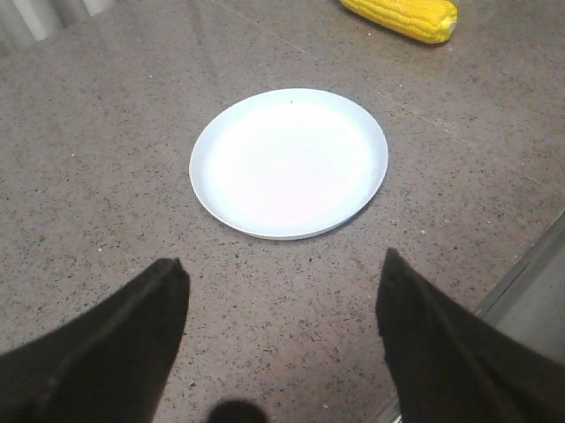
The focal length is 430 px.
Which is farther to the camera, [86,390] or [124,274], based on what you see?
[124,274]

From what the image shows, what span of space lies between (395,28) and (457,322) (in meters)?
0.499

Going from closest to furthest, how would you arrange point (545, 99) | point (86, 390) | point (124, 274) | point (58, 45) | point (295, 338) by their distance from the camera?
point (86, 390) < point (295, 338) < point (124, 274) < point (545, 99) < point (58, 45)

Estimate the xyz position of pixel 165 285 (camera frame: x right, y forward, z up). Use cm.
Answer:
(-2.8, 10.2, -2.2)

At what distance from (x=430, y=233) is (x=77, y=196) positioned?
0.329 m

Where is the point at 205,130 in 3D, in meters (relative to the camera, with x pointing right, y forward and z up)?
(-0.078, 0.433, 0.061)

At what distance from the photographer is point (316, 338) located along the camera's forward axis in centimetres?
31.4

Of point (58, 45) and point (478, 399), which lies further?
point (58, 45)

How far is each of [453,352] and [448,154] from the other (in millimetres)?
355

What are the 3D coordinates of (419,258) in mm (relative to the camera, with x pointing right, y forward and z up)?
(108, 344, -53)

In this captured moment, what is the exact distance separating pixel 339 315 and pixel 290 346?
0.140ft

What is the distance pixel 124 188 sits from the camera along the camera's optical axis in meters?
0.424

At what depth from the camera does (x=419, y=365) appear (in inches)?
3.65

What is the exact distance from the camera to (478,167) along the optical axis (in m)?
0.392

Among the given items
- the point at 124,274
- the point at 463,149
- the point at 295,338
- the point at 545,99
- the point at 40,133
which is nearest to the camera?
the point at 295,338

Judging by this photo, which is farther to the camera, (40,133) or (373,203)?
(40,133)

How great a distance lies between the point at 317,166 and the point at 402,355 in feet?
1.029

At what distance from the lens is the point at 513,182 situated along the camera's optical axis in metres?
0.379

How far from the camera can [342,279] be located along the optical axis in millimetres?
340

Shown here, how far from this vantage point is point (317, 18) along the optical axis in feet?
1.883

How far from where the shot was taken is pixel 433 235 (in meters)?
0.355

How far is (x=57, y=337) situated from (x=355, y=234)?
0.998 ft

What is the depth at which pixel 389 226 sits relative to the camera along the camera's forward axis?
1.196ft
